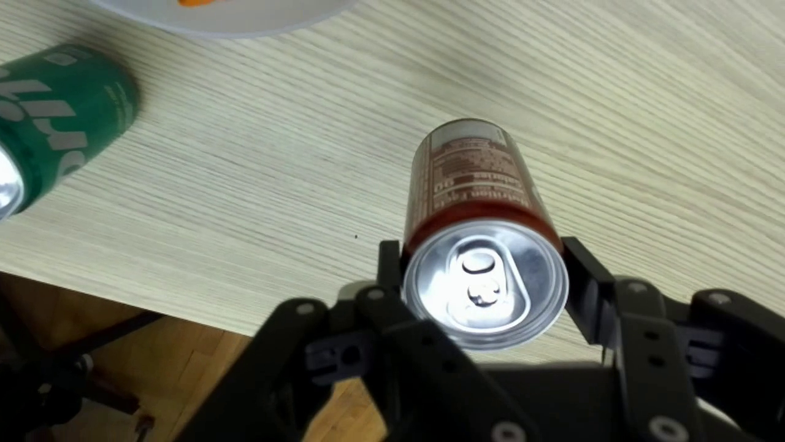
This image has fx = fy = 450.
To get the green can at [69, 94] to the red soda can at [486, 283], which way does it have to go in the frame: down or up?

Down

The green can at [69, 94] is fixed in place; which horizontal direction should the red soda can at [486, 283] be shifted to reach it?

Left

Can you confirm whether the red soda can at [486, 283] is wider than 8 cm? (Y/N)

N

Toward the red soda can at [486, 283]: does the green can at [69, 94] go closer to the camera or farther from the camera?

Closer

